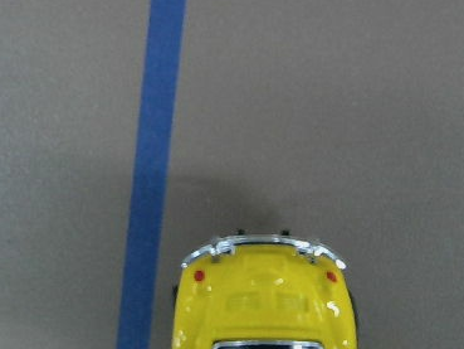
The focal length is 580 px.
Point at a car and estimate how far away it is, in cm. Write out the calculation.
Position in the image: (268, 338)
Endpoints: (172, 325), (356, 325)
Apparent size = 356 − 172 = 184 px
True size ≈ 4.4 cm
Distance from the camera = focal length × true size / apparent size = 580 × 4.4 / 184 = 13.9 cm
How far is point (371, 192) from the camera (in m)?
0.17
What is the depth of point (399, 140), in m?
0.17
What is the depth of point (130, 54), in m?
0.17
